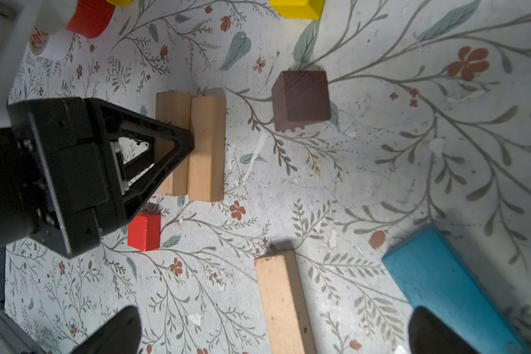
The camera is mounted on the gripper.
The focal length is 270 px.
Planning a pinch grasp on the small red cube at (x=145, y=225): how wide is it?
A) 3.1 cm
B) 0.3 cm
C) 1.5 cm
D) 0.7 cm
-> A
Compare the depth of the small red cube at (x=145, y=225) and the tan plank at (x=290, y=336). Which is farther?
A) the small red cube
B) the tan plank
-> A
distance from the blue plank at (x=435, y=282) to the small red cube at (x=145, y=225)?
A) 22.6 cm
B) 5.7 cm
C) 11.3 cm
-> A
